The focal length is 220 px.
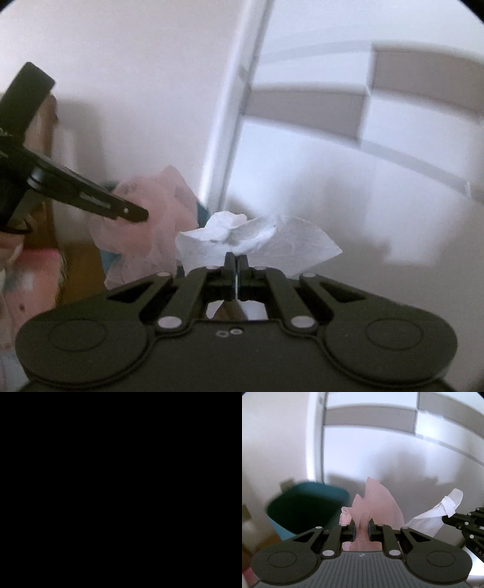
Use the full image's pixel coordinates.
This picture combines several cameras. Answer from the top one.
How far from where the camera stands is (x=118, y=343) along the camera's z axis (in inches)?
1.73

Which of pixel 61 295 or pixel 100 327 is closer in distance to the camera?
pixel 100 327

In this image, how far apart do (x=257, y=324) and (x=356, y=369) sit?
3.1cm

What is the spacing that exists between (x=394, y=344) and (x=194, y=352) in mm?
54

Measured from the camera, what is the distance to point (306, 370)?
39 millimetres

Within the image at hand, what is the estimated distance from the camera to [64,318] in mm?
48

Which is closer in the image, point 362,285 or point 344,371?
point 344,371

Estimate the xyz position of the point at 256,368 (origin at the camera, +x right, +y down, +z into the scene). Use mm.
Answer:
(5, 36, 41)

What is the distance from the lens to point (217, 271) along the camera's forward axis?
0.102 metres

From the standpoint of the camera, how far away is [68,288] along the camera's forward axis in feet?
1.434

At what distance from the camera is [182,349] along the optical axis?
4.7cm

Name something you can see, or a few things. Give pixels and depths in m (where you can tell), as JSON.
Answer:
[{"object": "pink tissue", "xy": [151, 223]}, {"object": "crumpled white tissue", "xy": [257, 238]}, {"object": "teal bin", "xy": [201, 212]}, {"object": "wooden floor", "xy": [81, 271], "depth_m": 0.511}]

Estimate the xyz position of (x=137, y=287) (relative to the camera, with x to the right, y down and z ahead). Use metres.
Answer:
(-0.041, 0.032, 0.082)

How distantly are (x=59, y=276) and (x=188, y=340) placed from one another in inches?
23.61

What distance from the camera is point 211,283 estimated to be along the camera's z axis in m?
0.095

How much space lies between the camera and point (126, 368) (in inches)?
1.43

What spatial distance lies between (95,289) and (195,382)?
1.971 feet

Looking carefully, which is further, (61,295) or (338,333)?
(61,295)
